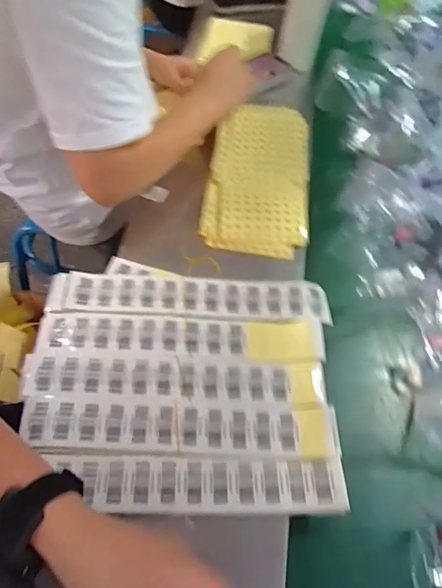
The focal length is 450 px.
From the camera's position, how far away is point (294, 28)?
881 mm

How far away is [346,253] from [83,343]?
1.271ft

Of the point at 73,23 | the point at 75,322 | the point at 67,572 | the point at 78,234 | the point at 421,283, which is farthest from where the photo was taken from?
the point at 78,234

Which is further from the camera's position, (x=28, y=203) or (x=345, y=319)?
(x=28, y=203)

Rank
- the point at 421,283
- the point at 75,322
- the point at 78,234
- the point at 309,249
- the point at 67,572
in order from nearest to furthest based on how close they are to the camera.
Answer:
the point at 67,572 < the point at 75,322 < the point at 421,283 < the point at 309,249 < the point at 78,234

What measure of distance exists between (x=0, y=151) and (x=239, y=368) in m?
0.43

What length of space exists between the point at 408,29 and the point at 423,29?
0.085ft

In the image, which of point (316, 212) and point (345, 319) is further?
point (316, 212)

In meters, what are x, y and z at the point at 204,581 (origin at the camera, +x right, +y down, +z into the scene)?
(-0.012, 0.204, 0.317)

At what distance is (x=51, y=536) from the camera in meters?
0.31

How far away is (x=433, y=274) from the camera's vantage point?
1.918 ft

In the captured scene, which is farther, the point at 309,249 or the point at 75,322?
the point at 309,249

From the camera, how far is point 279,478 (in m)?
0.45

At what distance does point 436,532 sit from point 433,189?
0.44 metres

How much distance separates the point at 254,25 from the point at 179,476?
0.82 m

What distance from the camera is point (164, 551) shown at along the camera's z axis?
1.055 feet

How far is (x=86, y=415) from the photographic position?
45.4 cm

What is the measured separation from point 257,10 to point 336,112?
357 mm

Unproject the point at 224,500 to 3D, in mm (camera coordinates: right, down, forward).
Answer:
(3, 199, 433)

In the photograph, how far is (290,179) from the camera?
2.119 ft

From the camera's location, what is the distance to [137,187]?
52.9cm

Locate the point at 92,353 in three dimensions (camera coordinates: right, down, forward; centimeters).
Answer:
(-14.1, 6.5, 49.1)

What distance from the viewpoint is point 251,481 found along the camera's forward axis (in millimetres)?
442
